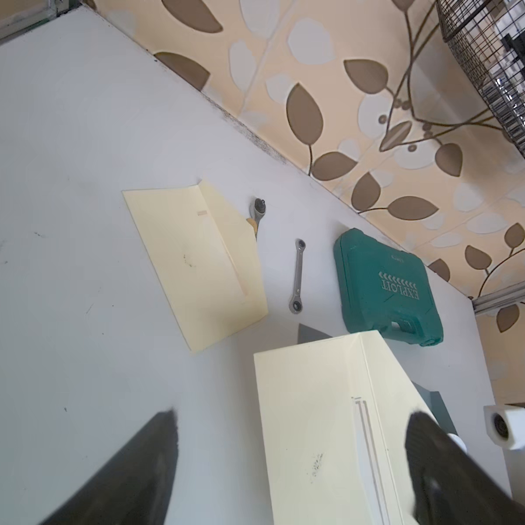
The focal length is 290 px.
The width of the cream envelope located at (199,241) is 15.8 cm.
In camera coordinates, the green case has a depth of 56.7 cm.
The scene depth at the cream envelope located at (199,241) is 42.3 cm.
